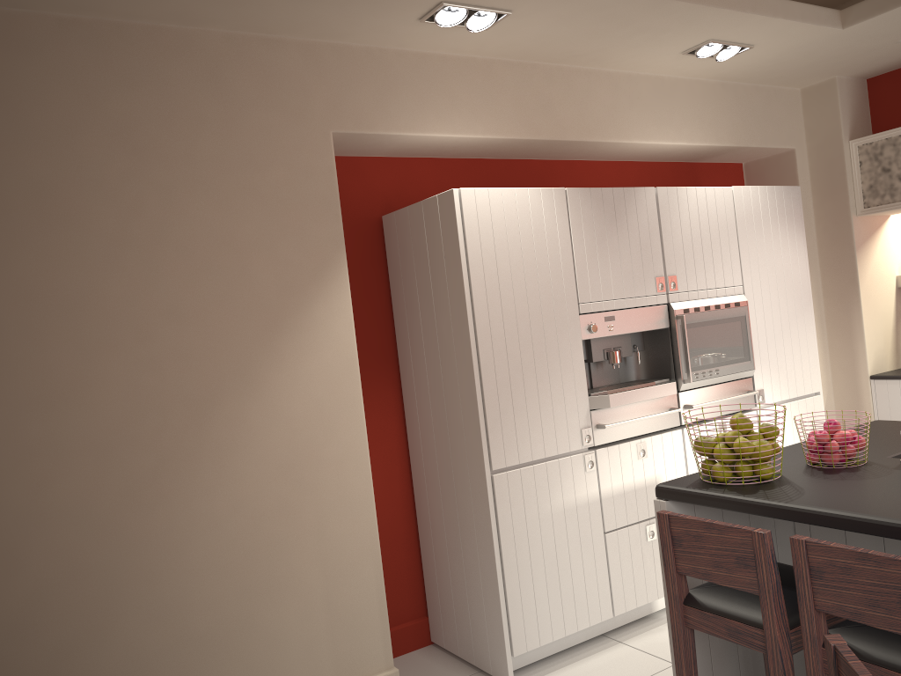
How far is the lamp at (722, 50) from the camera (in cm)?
429.5
